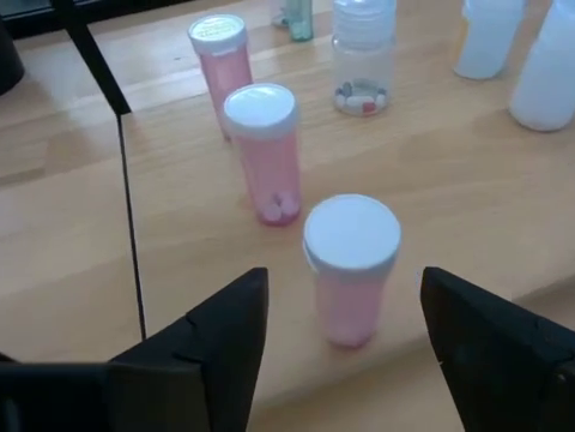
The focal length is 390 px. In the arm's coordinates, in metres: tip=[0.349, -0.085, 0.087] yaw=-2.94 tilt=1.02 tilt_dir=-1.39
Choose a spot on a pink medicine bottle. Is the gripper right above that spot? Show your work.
Pink medicine bottle: at (351, 270)
Where the gripper would land: (340, 286)
Error right in the picture ≈ 0.002 m
Error up in the picture ≈ 0.000 m
Picture right, in the arm's axes = (cos(yaw), sin(yaw)) = (cos(-2.94), sin(-2.94)) = (-0.980, -0.200)
Picture up, in the arm's axes = (-sin(yaw), cos(yaw)) = (0.200, -0.980)
Move = error right * picture right + error up * picture up = 0.002 * (-0.980, -0.200) + 0.000 * (0.200, -0.980) = (-0.002, 0.000) m
Target = tip + move = (0.349, -0.085) + (-0.002, 0.000) = (0.347, -0.085) m
Length of the move = sqrt((-0.002)^2 + 0.000^2) = 0.002 m
Lined up (within 0.02 m)? 0.002 < 0.02, so yes
